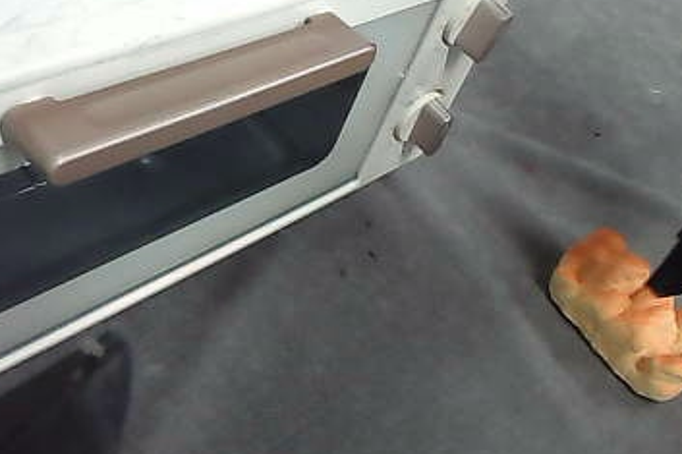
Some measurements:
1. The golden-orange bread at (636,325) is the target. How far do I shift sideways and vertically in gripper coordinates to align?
Right 125 mm / down 203 mm
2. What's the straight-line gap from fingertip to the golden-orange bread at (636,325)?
406 mm
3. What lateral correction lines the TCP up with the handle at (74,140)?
Left 101 mm
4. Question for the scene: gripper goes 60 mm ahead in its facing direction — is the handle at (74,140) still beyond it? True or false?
True
